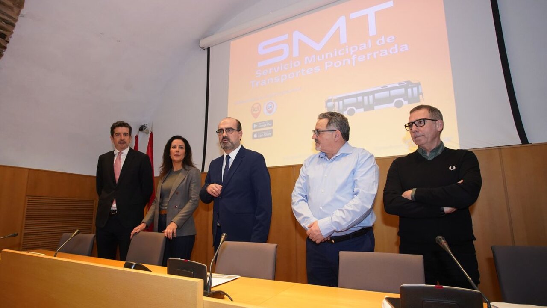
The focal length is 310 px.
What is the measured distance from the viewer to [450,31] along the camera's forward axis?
290 cm

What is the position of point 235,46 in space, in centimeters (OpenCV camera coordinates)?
(-53, -149, 434)

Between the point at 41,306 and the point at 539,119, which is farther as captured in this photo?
the point at 539,119

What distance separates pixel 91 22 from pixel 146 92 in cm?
131

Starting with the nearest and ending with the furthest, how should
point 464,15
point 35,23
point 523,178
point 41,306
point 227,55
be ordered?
point 41,306 < point 523,178 < point 464,15 < point 35,23 < point 227,55

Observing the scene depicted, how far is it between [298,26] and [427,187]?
267cm

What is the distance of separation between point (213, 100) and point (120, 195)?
199 centimetres

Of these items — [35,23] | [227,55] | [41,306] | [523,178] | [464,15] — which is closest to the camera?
[41,306]

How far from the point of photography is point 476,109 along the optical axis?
2711mm

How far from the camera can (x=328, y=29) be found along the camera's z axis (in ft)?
11.6

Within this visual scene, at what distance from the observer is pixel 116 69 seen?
4.36 metres

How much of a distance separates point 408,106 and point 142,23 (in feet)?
11.5

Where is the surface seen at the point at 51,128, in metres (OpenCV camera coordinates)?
(-2.89, -0.34, 4.08)

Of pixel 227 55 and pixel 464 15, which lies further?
pixel 227 55

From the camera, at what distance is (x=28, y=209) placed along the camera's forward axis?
3.68 m

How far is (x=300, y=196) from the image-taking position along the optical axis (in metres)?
2.17

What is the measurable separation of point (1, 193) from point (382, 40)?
14.5 feet

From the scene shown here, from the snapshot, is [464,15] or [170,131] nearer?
[464,15]

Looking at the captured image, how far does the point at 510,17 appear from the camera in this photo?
2.76m

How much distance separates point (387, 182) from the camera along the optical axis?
205 centimetres

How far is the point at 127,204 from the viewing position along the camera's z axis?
293 centimetres

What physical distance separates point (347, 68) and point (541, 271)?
2.46 m

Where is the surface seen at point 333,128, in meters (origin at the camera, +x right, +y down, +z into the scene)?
(0.41, -0.17, 2.11)
